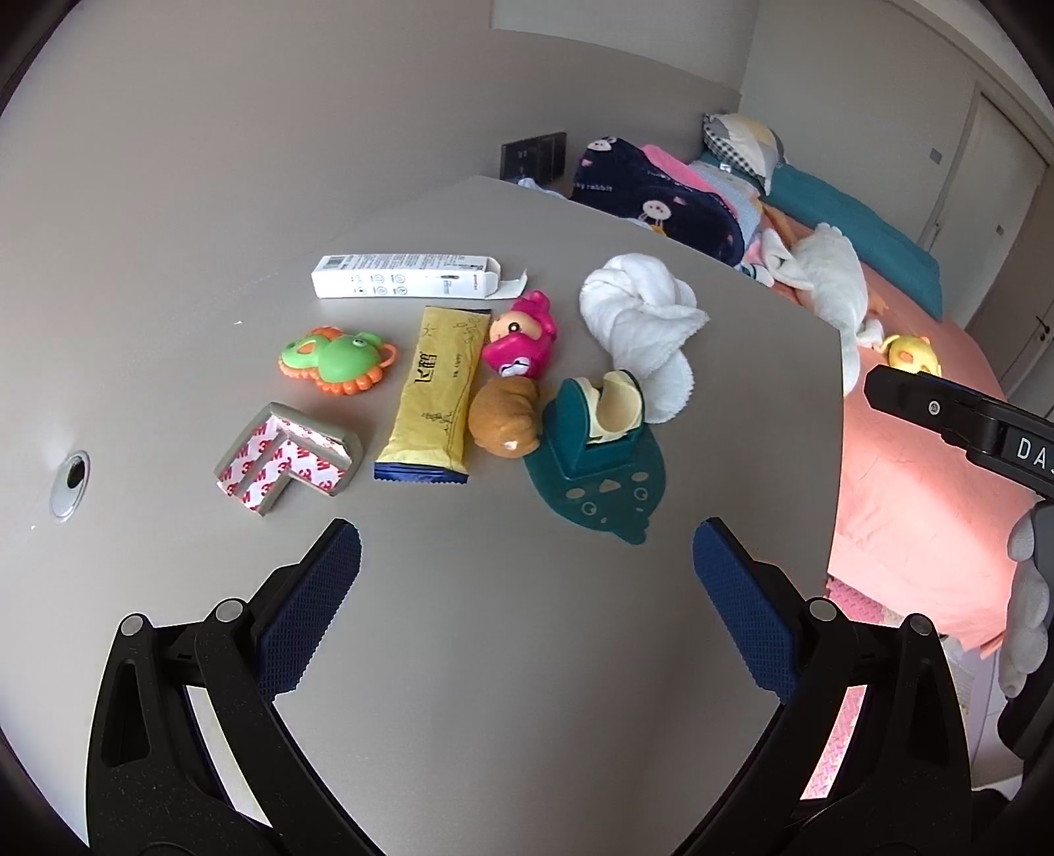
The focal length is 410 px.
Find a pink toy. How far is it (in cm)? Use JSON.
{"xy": [521, 334], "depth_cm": 22.3}
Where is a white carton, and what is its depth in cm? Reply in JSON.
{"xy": [367, 274], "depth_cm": 27.7}
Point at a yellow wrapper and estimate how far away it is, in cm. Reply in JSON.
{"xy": [426, 444], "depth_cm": 19.3}
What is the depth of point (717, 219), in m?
0.52
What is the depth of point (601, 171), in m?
0.56
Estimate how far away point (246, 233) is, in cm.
26.5
